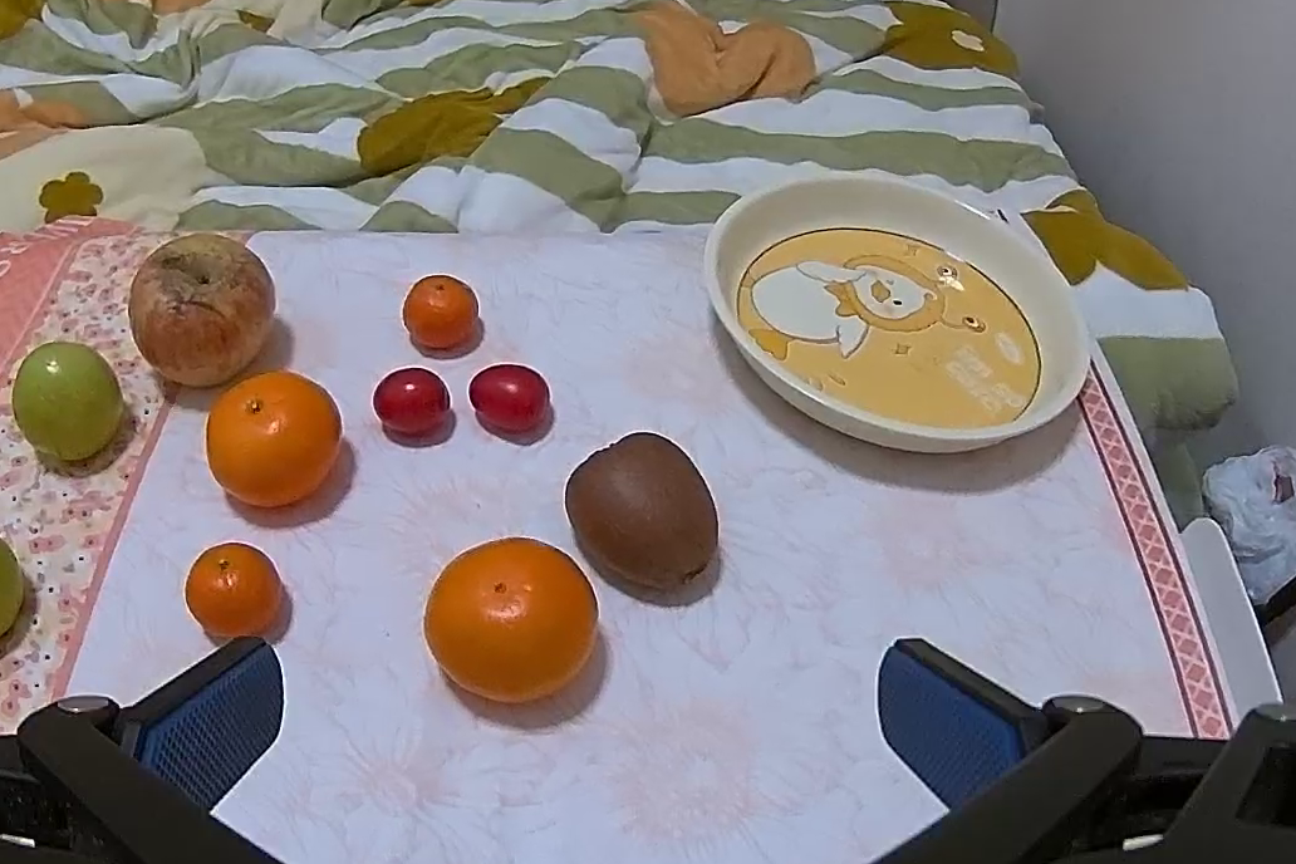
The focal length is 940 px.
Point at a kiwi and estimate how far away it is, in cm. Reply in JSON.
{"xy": [639, 505], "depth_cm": 34.9}
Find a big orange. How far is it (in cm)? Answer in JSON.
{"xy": [507, 607], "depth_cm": 30.7}
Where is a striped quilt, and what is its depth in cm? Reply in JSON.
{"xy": [354, 74], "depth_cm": 97.7}
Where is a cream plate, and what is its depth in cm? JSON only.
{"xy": [898, 312], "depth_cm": 47.1}
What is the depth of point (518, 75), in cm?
99.4
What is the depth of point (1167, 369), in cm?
61.1
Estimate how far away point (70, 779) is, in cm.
7.3
